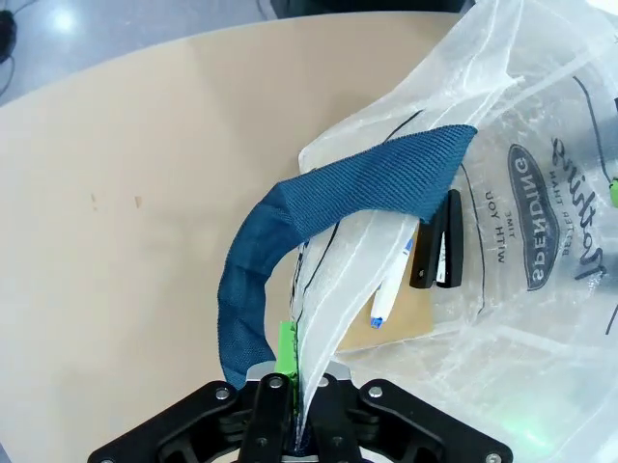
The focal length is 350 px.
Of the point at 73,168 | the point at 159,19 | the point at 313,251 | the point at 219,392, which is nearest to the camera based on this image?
the point at 219,392

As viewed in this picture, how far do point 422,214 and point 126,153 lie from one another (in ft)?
1.227

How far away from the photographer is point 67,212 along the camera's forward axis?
343mm

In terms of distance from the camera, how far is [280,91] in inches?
15.23

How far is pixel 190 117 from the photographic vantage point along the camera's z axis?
14.56 inches

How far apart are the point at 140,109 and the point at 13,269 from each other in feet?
0.865

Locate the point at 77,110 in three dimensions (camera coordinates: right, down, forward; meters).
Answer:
(-0.300, -0.177, 0.343)

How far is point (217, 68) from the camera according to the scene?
1.226 ft

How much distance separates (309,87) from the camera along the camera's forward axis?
392 mm

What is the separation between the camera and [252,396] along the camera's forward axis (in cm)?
9.9

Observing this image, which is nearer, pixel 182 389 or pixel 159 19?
pixel 182 389

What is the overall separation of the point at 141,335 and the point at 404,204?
1.187ft

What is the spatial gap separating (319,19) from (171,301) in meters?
0.401

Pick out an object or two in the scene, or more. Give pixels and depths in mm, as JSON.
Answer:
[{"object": "navy blue woven strap handle", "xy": [319, 213], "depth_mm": 124}]

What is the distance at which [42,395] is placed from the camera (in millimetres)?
328

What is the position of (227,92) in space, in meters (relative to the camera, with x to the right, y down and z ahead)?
(-0.105, -0.189, 0.377)

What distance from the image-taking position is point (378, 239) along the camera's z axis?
11.0 cm

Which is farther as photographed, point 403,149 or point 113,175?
point 113,175
